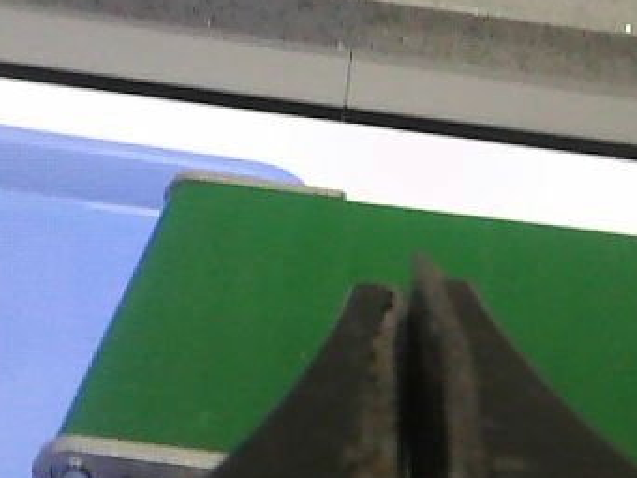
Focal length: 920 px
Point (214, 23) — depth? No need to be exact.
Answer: around 58 cm
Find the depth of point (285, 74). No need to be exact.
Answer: around 61 cm
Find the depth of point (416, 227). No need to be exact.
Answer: around 41 cm
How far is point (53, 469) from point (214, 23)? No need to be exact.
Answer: around 34 cm
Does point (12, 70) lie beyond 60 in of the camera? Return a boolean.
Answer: false
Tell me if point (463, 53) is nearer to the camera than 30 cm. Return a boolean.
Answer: false
